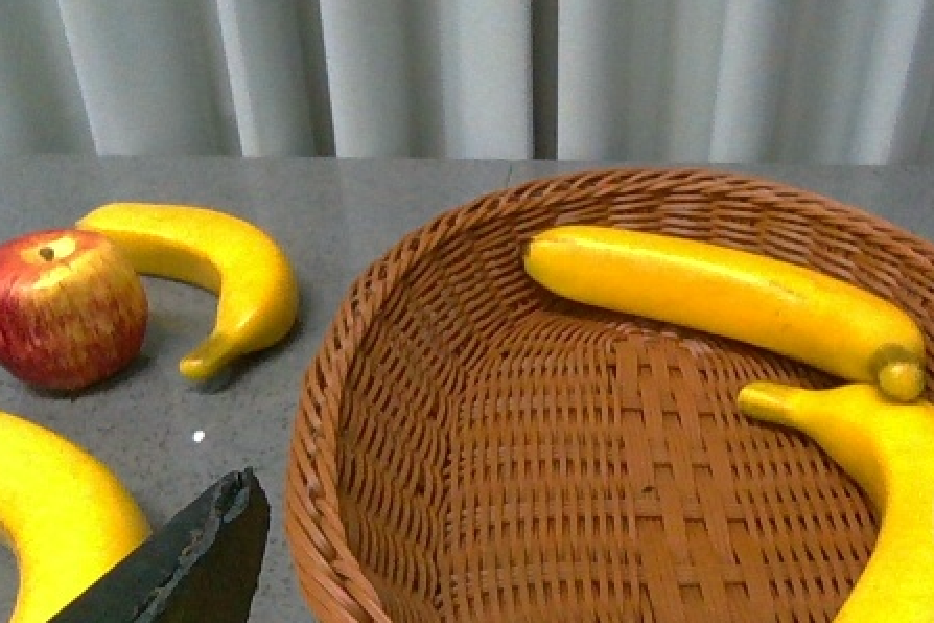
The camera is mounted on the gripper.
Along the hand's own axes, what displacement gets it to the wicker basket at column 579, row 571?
Right by 0.015 m; down by 0.149 m; forward by 0.120 m.

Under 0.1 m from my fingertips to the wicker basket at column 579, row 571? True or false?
False.

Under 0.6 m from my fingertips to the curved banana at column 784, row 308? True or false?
True.

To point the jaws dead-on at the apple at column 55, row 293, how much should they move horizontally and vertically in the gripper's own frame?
Left by 0.206 m; down by 0.109 m.

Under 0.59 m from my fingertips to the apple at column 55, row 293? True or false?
True.

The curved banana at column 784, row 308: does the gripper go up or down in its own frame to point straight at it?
Down.

